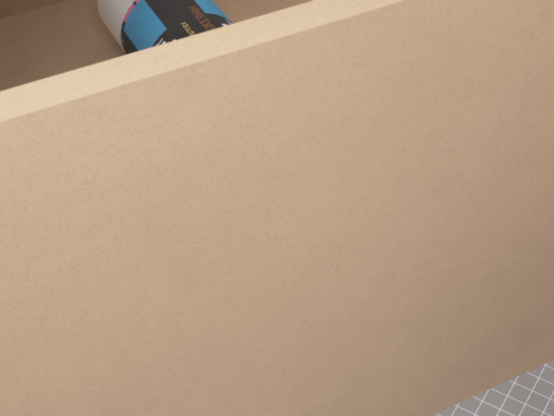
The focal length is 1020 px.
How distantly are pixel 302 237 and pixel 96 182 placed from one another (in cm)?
8.1

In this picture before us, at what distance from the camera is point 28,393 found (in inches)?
12.25

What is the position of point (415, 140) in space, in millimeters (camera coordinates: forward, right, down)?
(323, 44, -21)

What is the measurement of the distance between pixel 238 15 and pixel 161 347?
15.03 inches

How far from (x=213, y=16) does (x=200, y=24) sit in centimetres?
1.3

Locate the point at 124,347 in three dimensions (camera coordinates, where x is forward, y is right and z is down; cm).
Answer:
(31.9, -4.8, 4.4)

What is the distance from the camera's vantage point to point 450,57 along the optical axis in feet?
1.003

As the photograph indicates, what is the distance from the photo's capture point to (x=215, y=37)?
269 millimetres

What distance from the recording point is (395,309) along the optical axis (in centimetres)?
37.9

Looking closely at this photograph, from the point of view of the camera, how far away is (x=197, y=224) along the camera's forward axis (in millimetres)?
300

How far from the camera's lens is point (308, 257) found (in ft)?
1.097

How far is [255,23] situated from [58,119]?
0.060 m

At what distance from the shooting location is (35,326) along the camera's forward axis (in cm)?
29.4

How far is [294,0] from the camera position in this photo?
0.681m

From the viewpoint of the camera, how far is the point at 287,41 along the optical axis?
0.890 ft

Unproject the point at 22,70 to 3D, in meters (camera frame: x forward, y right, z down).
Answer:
(0.625, -0.157, -0.085)
